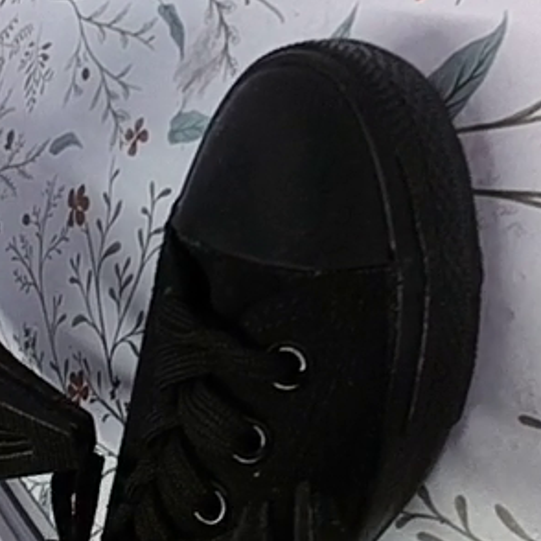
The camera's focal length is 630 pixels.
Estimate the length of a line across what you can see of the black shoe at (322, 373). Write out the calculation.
Physical size ≈ 7.3 cm
Endpoints: (148, 323), (461, 413)
Size in pixels = √((461 − 148)² + (413 − 323)²) = 326 px
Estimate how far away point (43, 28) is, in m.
0.327
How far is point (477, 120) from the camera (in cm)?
14.6
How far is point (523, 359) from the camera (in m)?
0.127
